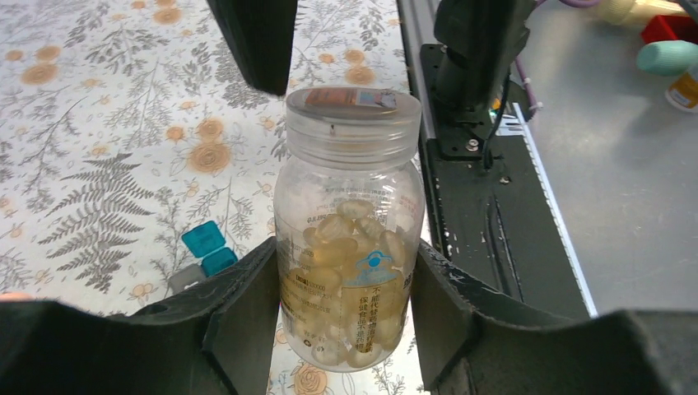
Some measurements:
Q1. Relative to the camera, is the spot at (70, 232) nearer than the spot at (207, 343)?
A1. No

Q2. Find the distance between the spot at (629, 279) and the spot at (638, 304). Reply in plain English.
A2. Estimated: 24 mm.

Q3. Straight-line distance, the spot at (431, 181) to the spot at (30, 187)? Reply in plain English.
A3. Roughly 419 mm.

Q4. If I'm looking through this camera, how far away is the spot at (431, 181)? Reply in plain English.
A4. The spot at (431, 181) sits about 391 mm away.

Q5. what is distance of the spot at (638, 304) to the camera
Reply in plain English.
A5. It's about 328 mm away.

